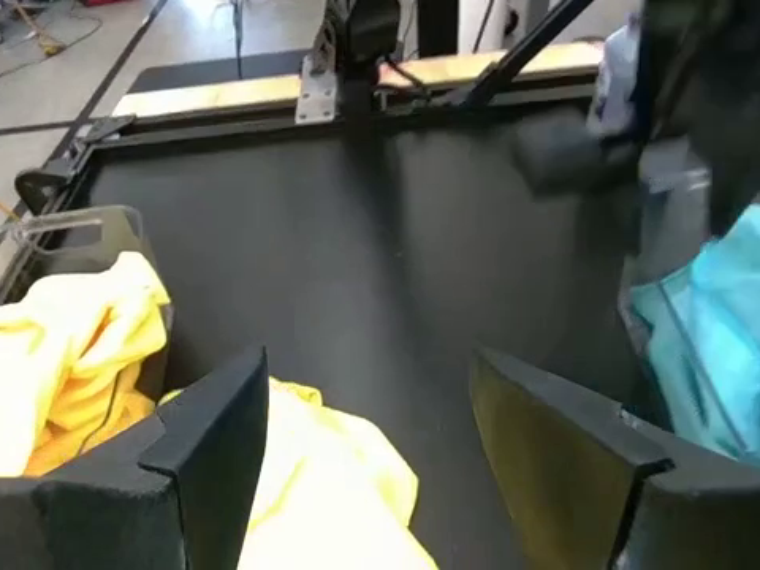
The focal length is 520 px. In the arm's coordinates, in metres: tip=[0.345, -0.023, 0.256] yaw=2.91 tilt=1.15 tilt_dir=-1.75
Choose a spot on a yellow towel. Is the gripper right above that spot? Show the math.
Yellow towel: pixel (37, 396)
Spot straight below the gripper: below the image
Offset right in the image: about -0.210 m
Offset up in the image: about 0.116 m
Image right, in the arm's axes = (cos(yaw), sin(yaw)) = (cos(2.91), sin(2.91)) = (-0.973, 0.230)
Image up, in the arm's axes = (-sin(yaw), cos(yaw)) = (-0.230, -0.973)
Move = offset right * image right + offset up * image up = -0.210 * (-0.973, 0.230) + 0.116 * (-0.230, -0.973) = (0.178, -0.161) m
Target = tip + move = (0.345, -0.023) + (0.178, -0.161) = (0.523, -0.184) m
Length of the move = sqrt(0.178^2 + (-0.161)^2) = 0.240 m
Lined up (within 0.02 m)? 0.240 >= 0.02, so no
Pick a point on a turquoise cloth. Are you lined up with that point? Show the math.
Turquoise cloth: pixel (748, 295)
Spot straight below the gripper: below the image
Offset right in the image: about 0.222 m
Offset up in the image: about 0.146 m
Image right, in the arm's axes = (cos(yaw), sin(yaw)) = (cos(2.91), sin(2.91)) = (-0.973, 0.230)
Image up, in the arm's axes = (-sin(yaw), cos(yaw)) = (-0.230, -0.973)
Move = offset right * image right + offset up * image up = 0.222 * (-0.973, 0.230) + 0.146 * (-0.230, -0.973) = (-0.250, -0.091) m
Target = tip + move = (0.345, -0.023) + (-0.250, -0.091) = (0.095, -0.114) m
Length of the move = sqrt((-0.250)^2 + (-0.091)^2) = 0.266 m
Lined up (within 0.02 m)? 0.266 >= 0.02, so no
